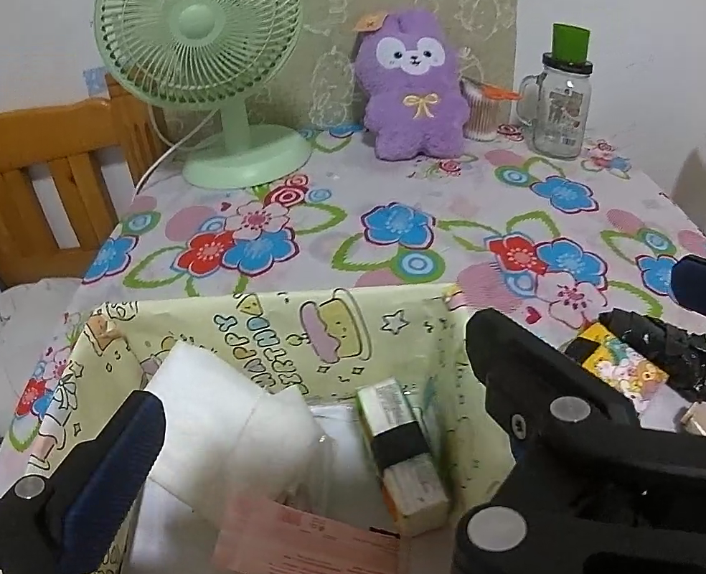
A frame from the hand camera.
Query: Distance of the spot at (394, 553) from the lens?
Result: 19.3 cm
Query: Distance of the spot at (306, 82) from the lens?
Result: 61.1 cm
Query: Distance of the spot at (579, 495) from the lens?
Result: 5.5 cm
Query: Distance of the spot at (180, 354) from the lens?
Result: 21.3 cm
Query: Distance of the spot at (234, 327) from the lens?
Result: 22.0 cm
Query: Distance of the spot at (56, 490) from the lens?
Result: 6.7 cm
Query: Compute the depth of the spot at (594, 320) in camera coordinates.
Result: 32.6 cm
